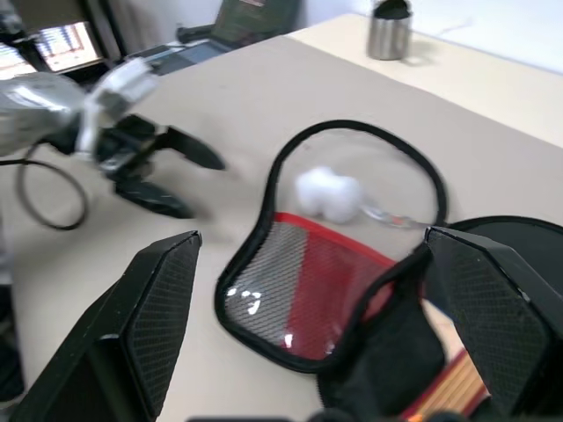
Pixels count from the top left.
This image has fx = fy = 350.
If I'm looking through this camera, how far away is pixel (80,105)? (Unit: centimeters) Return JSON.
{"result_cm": 30.9}
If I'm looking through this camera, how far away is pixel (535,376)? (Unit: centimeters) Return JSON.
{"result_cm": 6.1}
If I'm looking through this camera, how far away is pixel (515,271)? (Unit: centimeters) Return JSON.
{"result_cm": 7.0}
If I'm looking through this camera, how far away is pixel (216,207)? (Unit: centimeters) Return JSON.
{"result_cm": 37.5}
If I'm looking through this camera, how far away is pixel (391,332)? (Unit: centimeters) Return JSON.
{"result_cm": 26.0}
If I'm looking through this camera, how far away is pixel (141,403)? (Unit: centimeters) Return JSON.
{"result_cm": 6.4}
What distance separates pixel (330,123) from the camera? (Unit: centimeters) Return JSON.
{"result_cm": 37.4}
